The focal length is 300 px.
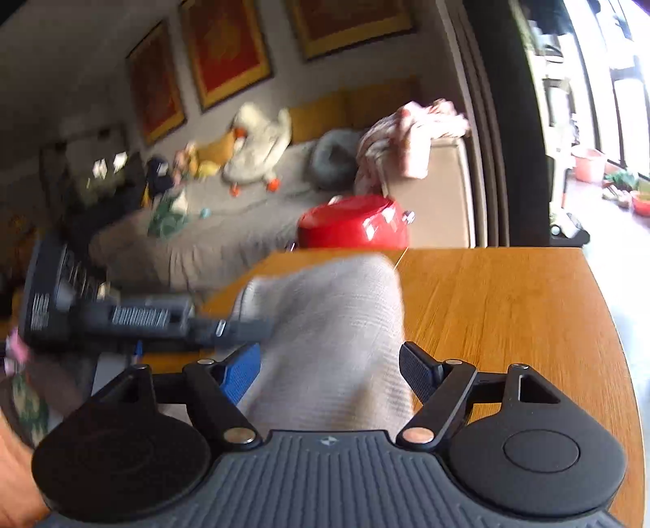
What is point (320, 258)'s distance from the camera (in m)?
0.517

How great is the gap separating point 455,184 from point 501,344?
62.8cm

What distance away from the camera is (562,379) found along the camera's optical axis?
0.572 feet

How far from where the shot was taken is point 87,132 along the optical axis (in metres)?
2.063

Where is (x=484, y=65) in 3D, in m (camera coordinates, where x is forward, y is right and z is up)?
(0.720, 0.508, 0.689)

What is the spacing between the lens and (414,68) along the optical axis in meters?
1.272

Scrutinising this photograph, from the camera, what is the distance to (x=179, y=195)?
2.061 metres

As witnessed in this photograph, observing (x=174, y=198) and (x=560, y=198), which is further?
(x=174, y=198)

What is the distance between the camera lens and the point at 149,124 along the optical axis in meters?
2.204

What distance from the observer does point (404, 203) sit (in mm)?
826

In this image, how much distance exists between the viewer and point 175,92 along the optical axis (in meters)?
1.932

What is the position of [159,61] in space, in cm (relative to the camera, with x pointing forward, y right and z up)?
(182.3, -146.2, 185.0)

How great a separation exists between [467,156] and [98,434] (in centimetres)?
105.2

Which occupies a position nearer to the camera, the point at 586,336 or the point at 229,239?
the point at 586,336

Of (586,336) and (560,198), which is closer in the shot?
(586,336)

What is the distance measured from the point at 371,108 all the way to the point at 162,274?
1.484m

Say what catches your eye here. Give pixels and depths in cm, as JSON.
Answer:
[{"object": "desk", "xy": [508, 317], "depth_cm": 25.9}]

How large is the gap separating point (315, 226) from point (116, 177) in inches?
117.00
